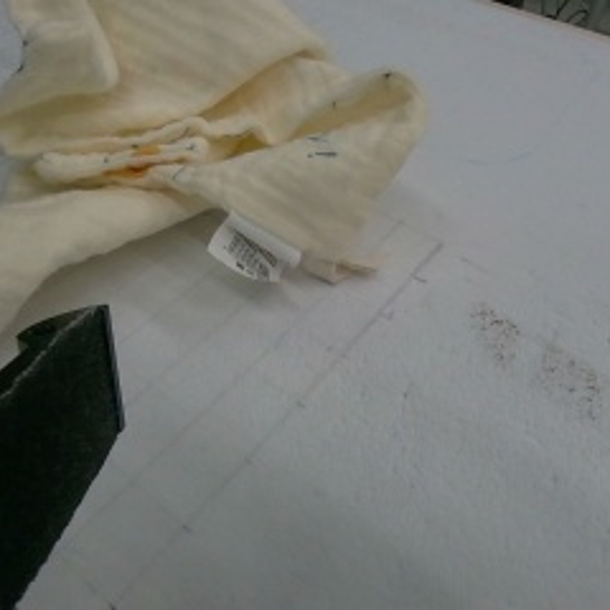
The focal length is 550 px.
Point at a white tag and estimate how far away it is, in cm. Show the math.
Location: (250, 250)
Edges: (216, 231), (280, 268)
Size in pixels = √((280 - 216)² + (268 - 231)²) = 74 px
Actual size ≈ 2.6 cm
Distance = focal length · actual size / size in pixels = 550 · 2.6 / 74 = 19.3 cm
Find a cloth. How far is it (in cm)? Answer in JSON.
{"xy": [179, 108], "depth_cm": 21.4}
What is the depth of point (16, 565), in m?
0.064
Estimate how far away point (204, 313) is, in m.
0.190
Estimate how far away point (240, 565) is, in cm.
13.6
